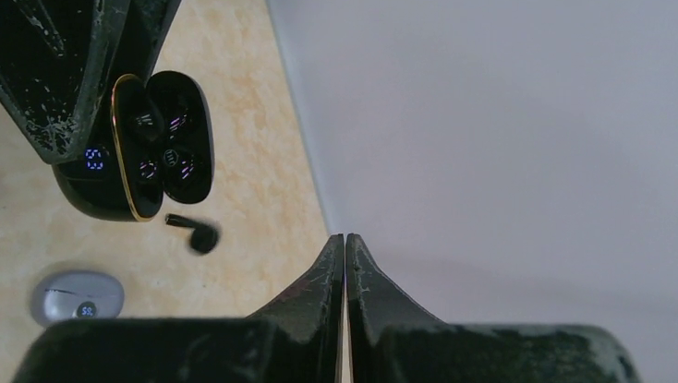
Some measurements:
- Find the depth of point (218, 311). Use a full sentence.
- Point (218, 311) appears at a camera distance of 45.4 centimeters.
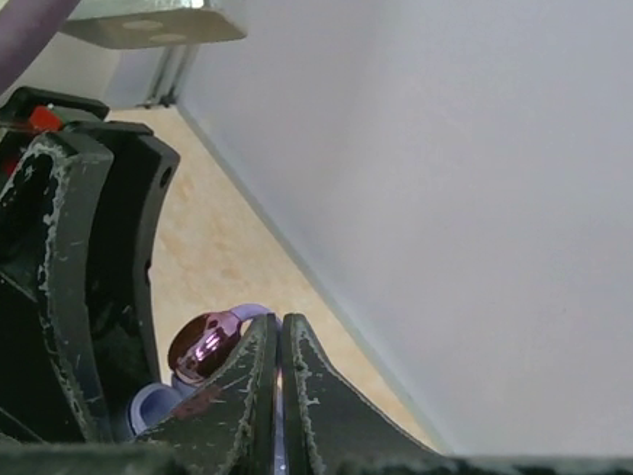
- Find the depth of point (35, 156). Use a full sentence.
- Point (35, 156) appears at a camera distance of 13.9 centimeters.
